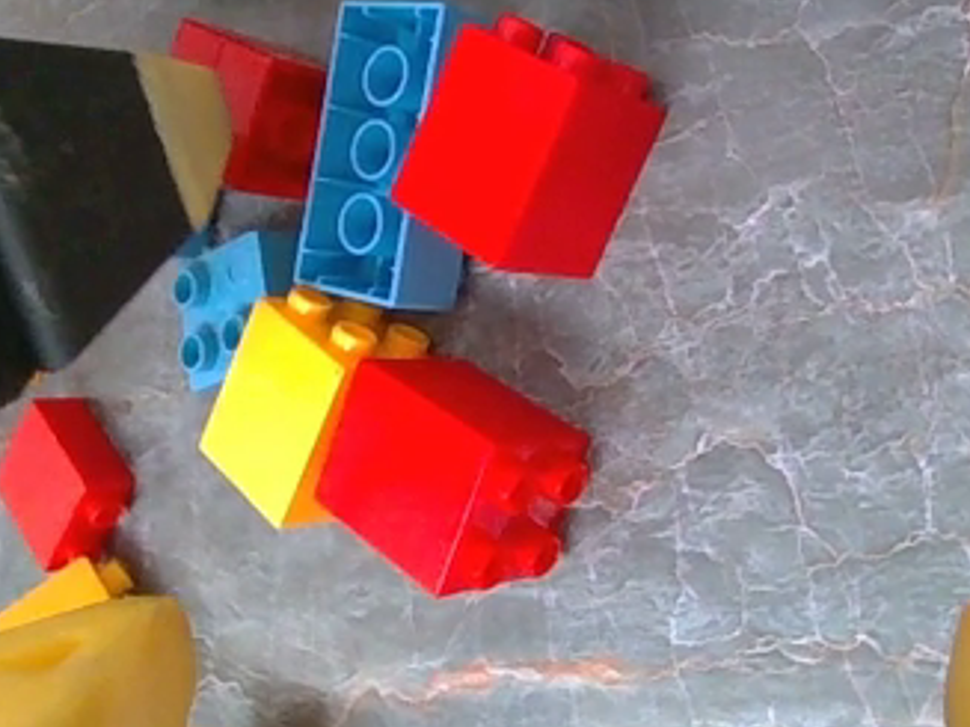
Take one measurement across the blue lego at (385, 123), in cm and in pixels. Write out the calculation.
True span ≈ 6.6 cm
Edge pixels: (378, 305), (391, 3)
Span in pixels = √((391 - 378)² + (305 - 3)²) = 302 px
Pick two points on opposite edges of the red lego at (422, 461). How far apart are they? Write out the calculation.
True span ≈ 5.1 cm
Edge pixels: (342, 415), (563, 544)
Span in pixels = √((563 - 342)² + (544 - 415)²) = 256 px
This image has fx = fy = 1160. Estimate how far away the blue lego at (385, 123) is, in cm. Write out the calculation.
Distance = focal length × true span / span in pixels = 1160 × 6.6 / 302 = 25.4 cm
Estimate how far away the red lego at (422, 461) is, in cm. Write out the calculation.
Distance = focal length × true span / span in pixels = 1160 × 5.1 / 256 = 23.1 cm
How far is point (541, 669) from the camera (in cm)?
23.6
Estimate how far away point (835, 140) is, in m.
0.21
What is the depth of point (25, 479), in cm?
32.7
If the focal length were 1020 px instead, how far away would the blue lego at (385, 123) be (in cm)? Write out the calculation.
Distance = focal length × true span / span in pixels = 1020 × 6.6 / 302 = 22.3 cm
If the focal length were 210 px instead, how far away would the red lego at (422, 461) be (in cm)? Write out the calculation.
Distance = focal length × true span / span in pixels = 210 × 5.1 / 256 = 4.2 cm
